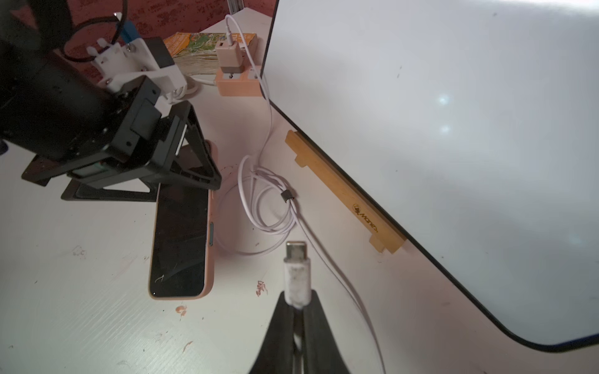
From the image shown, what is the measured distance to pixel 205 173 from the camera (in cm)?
21.9

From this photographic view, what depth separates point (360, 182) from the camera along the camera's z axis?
25.1 cm

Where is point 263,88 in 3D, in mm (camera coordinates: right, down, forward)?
(-52, -144, 337)

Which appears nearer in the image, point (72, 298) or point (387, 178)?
point (387, 178)

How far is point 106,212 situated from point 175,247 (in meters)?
0.191

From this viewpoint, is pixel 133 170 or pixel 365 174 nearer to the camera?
pixel 133 170

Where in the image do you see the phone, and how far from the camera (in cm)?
[182,239], 21.1 cm

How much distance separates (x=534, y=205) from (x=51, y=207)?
56.8 cm

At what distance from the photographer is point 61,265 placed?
10.81 inches

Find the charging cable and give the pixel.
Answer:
(269, 200)

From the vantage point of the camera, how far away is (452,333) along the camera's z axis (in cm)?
22.3

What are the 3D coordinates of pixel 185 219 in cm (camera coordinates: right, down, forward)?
(-11.4, 3.3, 21.6)

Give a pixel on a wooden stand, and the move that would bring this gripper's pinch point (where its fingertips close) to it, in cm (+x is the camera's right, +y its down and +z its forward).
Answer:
(347, 194), offset (6.0, -4.0, 15.1)

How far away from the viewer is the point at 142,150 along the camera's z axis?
0.146 meters

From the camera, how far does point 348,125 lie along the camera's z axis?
24.5 cm

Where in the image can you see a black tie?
(287, 195)

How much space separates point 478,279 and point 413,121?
14.5cm

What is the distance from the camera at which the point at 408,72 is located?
18.9 centimetres

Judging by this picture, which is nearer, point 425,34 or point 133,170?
point 133,170

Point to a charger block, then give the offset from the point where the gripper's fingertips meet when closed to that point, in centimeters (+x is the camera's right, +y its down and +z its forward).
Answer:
[229, 55], offset (-12.2, -27.1, 28.7)

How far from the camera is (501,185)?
0.162 m

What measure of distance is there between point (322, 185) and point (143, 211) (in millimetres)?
269
